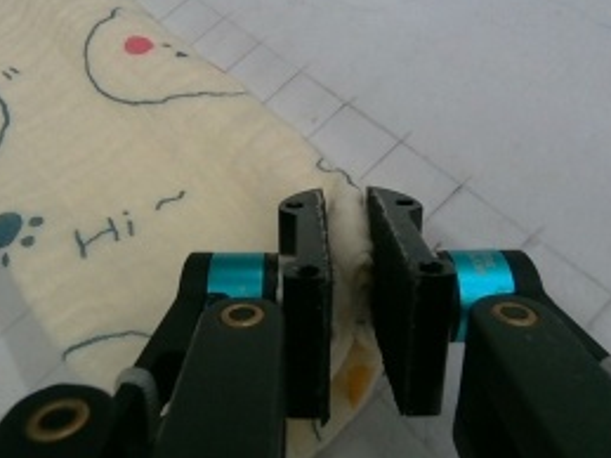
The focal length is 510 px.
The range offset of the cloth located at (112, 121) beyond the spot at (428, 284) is 0.07 m.
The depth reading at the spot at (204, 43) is 0.16 m.
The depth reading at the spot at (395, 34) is 0.15 m.
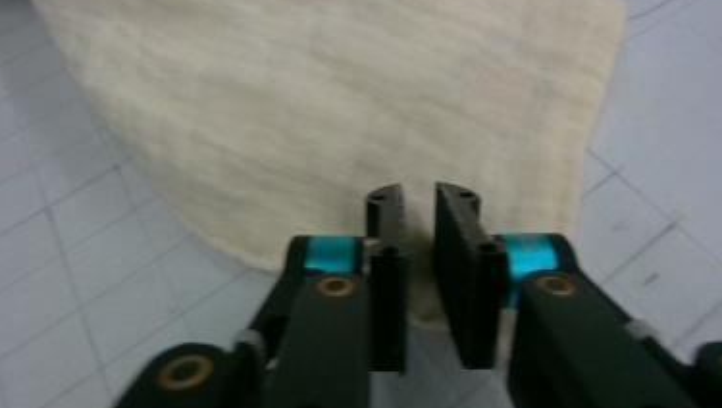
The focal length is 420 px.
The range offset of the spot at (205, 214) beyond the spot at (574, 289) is 0.06 m.
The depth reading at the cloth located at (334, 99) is 0.13 m.
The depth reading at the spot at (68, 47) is 0.16 m.
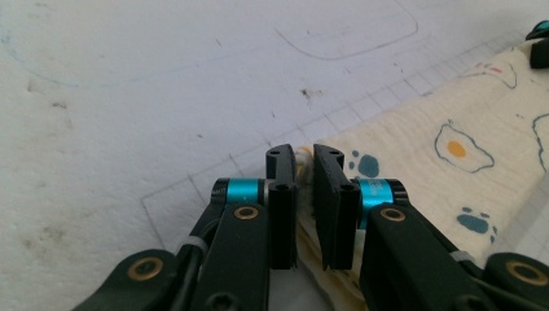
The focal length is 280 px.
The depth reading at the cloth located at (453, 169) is 0.13 m.
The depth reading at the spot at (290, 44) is 0.18 m.
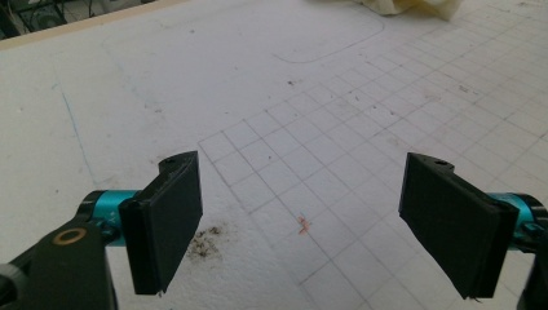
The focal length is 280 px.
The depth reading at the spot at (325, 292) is 0.13 m.
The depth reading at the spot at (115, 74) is 0.27 m.
